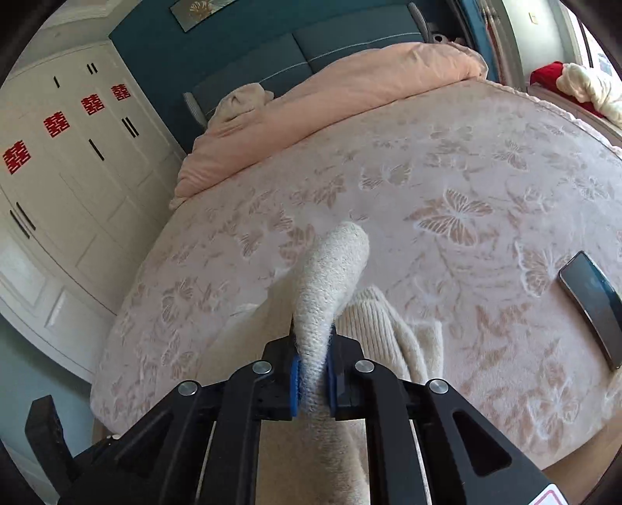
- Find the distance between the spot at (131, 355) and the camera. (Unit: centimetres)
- 44.2 centimetres or so.
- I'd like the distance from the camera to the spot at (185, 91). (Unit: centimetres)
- It's about 144.5 centimetres away.
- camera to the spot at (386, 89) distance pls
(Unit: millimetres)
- The camera is 815 millimetres from the spot at (386, 89).
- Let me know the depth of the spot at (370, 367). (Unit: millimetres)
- Roughly 78 millimetres.
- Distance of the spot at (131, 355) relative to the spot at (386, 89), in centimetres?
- About 130.6 centimetres.
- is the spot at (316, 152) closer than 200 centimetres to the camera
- Yes
